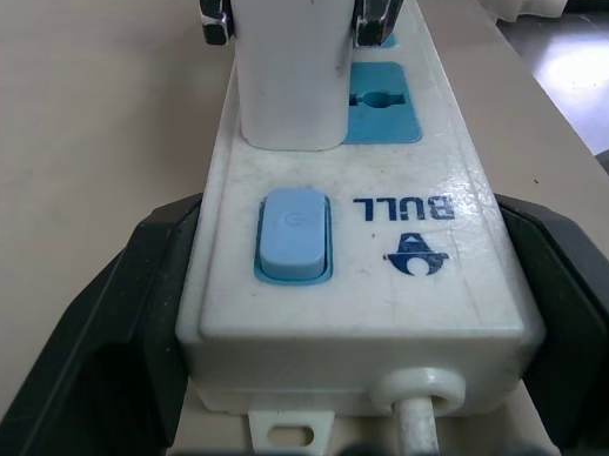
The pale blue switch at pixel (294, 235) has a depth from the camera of 7.8cm.
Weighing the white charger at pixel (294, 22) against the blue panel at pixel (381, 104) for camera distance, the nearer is the white charger.
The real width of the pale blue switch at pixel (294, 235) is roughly 1.2cm.
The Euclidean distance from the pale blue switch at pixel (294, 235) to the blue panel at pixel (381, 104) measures 5.0cm.
